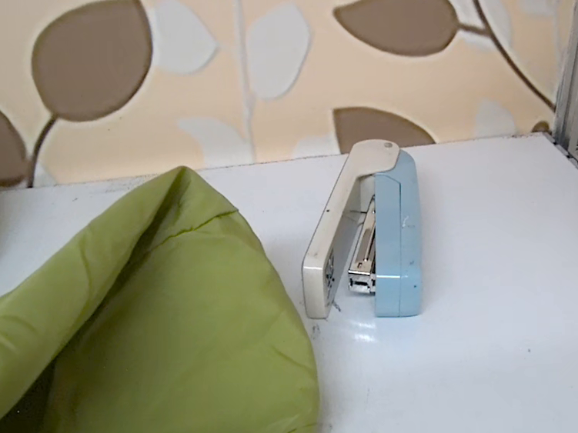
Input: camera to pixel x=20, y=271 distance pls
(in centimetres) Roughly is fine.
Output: 39 cm or so.
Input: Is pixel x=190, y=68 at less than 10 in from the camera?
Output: No
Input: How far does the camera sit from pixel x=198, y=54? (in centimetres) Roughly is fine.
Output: 48 cm or so.
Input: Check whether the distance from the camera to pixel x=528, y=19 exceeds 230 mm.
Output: Yes
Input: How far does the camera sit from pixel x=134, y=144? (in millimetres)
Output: Roughly 512 mm.
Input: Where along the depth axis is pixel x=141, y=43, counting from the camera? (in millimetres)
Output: It's 474 mm away.
